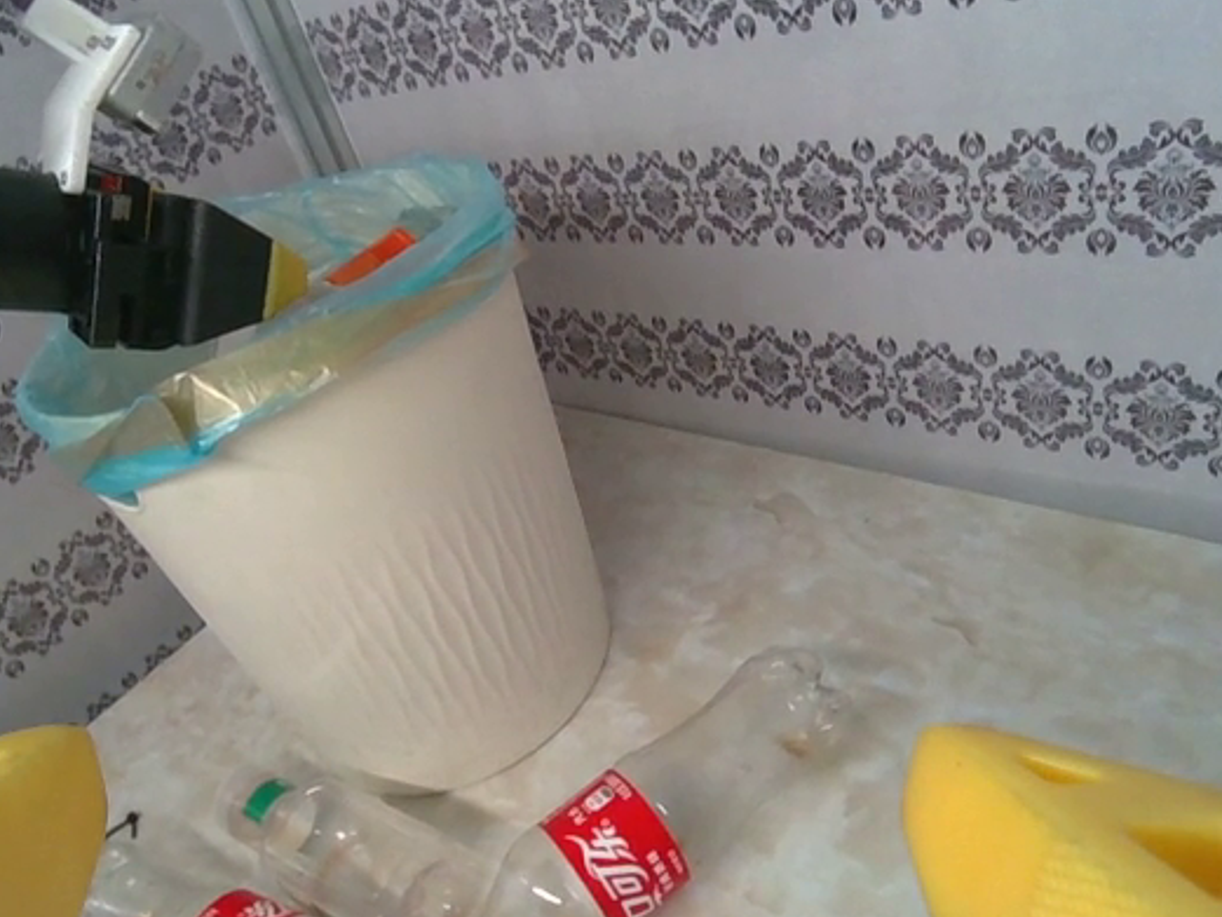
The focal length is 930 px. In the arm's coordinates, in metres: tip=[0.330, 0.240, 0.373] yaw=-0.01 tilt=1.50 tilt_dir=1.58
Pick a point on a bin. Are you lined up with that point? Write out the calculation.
Bin: at (385, 531)
Where the gripper would land if lowered vertically: below the picture
Gap right in the picture ≈ -0.108 m
Gap up in the picture ≈ 0.286 m
Picture right, in the arm's axes = (cos(yaw), sin(yaw)) = (cos(-0.01), sin(-0.01)) = (1.000, -0.010)
Picture up, in the arm's axes = (-sin(yaw), cos(yaw)) = (0.010, 1.000)
Move = gap right × picture right + gap up × picture up = -0.108 × (1.000, -0.010) + 0.286 × (0.010, 1.000) = (-0.105, 0.287) m
Target = tip + move = (0.330, 0.240) + (-0.105, 0.287) = (0.225, 0.527) m
Distance to move = √((-0.105)² + 0.287²) = 0.306 m
Lined up (within 0.02 m)? 0.306 ≥ 0.02, so no
